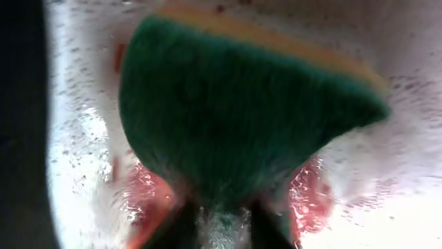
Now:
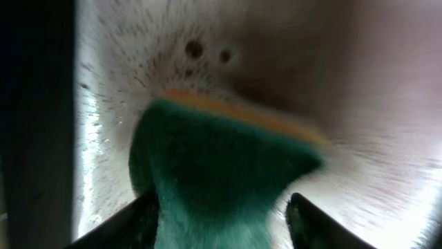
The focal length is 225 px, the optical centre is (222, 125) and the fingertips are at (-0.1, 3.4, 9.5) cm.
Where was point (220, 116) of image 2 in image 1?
[246, 41]
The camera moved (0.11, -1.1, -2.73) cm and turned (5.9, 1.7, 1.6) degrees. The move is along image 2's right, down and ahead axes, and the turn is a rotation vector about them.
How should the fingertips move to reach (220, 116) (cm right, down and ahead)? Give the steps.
In image 1: (246, 41)
Lens distortion: small
With the camera's turn undone = (246, 41) rotated by (-5.9, -1.7, -1.6) degrees = (237, 66)
Shift in y = 66 - 116 = -50 px
Pixels from centre = 66 - 125 = -59 px
Depth = (focal length × move down - pixels from centre × move ahead) / shift = (225 × (-1.1) - (-59) × (-2.73)) / (-50) = (-247.5 - 161.07) / (-50) = -408.57 / (-50) = 8.2 cm
Right of the camera = (x - centre x) × depth / focal length = (220 - 222) × 8.2 / 225 = -0.1 cm
Down from the camera = (y - centre y) × depth / focal length = (116 - 125) × 8.2 / 225 = -0.3 cm
From the fingertips = (right, down, depth) - fingertips = (-0.1, -0.3, 8.2) - (-0.1, 3.4, 9.5) = (0.0, -3.7, -1.3) cm
Between the fingers? no
